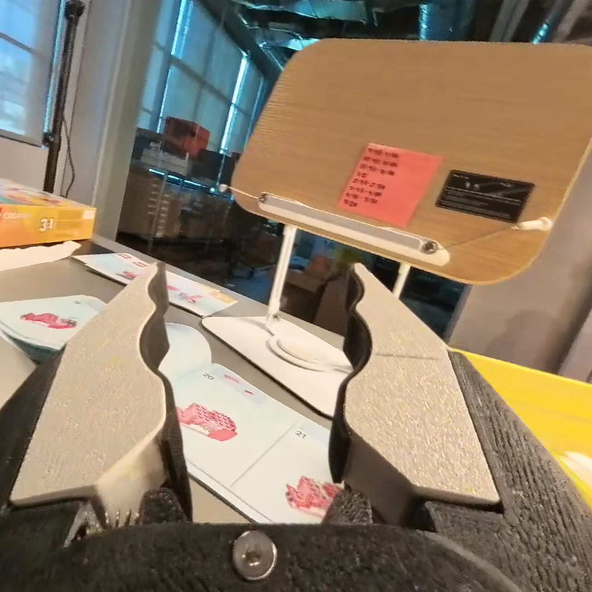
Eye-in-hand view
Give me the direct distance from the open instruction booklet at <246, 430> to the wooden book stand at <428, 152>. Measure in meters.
about 0.319 m

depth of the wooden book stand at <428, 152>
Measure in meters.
about 0.390 m

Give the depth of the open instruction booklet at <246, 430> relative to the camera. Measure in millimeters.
about 273 mm

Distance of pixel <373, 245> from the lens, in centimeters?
about 38.0 cm

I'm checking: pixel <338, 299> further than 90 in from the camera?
yes

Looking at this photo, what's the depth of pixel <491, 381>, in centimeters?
about 28.1 cm

